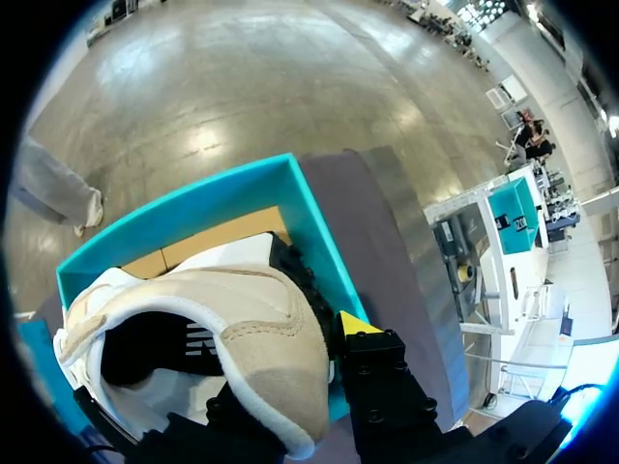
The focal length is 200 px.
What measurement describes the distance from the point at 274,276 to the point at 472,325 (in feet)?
4.277

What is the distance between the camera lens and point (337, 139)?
1.369 meters

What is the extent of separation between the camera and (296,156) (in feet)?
4.061

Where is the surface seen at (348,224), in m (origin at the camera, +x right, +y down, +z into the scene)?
(0.046, -0.024, 0.368)

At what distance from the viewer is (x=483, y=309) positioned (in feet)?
5.277

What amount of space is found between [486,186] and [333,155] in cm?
79.8

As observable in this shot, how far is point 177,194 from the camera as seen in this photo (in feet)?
0.514

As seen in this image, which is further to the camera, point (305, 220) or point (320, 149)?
point (320, 149)

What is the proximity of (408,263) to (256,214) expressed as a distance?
312 millimetres

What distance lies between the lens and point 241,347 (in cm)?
5.8

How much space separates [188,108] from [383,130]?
161.4 cm

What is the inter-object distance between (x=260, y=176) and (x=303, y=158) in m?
0.182

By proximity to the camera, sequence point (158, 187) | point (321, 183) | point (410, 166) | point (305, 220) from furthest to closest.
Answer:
point (410, 166)
point (158, 187)
point (321, 183)
point (305, 220)

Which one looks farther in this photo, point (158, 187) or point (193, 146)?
point (193, 146)

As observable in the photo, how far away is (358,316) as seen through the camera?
197 mm

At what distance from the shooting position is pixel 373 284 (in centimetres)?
36.3

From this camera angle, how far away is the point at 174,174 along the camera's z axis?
0.957 metres

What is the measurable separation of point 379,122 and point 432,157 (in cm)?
65.0

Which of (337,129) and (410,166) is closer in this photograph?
(337,129)

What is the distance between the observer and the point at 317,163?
37.3cm

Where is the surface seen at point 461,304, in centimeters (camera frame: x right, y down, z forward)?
(83.0, 40.3, 96.6)

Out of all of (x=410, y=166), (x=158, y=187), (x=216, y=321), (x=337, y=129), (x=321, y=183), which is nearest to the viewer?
(x=216, y=321)

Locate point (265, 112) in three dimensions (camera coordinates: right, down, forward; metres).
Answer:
(-0.416, -0.903, 1.227)
